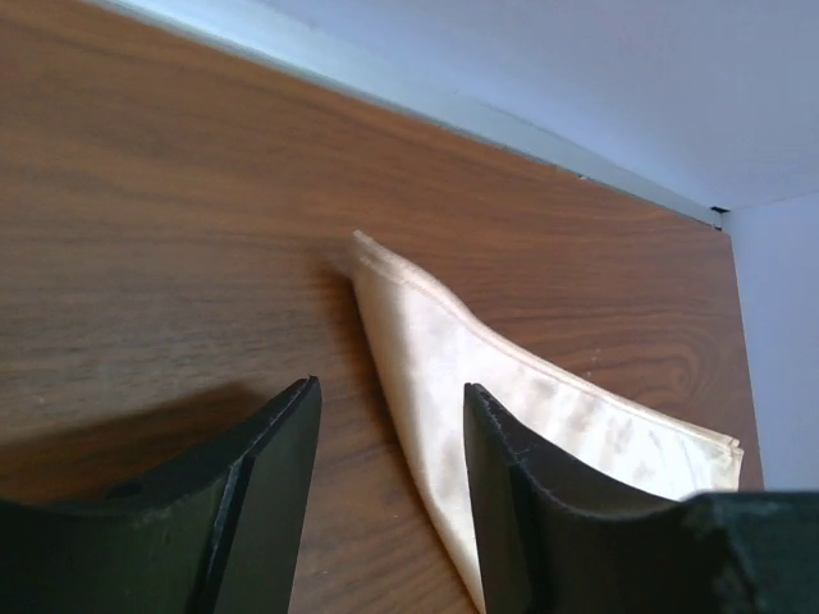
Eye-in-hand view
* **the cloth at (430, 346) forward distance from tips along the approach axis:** 1.7 inches
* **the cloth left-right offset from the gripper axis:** 0.5 inches right
